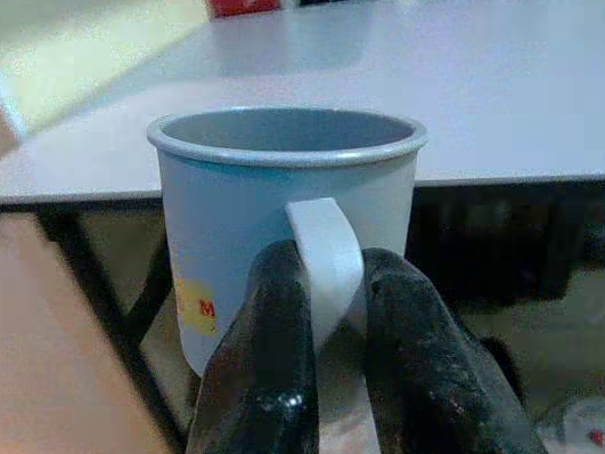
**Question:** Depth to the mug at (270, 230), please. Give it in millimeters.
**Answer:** 104 millimeters

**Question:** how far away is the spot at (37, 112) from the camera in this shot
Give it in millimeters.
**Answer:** 478 millimeters

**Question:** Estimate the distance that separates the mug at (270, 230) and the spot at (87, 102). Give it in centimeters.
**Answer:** 54.5 centimeters

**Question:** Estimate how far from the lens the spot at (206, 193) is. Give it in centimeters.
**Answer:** 10.8 centimeters

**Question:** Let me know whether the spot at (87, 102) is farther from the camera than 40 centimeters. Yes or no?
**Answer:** Yes

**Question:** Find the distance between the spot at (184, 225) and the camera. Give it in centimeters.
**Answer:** 12.1 centimeters

